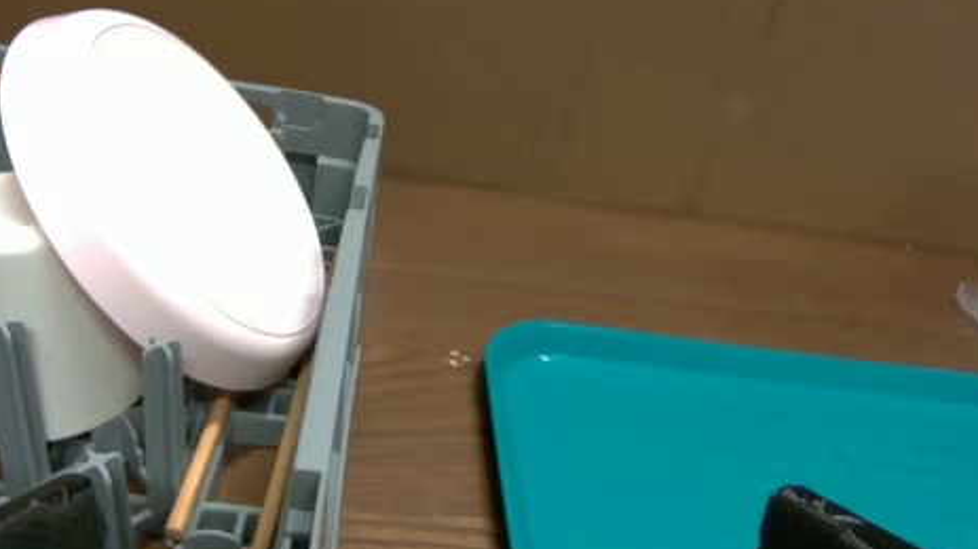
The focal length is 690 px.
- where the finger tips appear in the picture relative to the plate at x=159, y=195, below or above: Below.
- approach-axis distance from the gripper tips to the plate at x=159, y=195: 17.4 cm.
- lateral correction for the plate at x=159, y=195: Left.
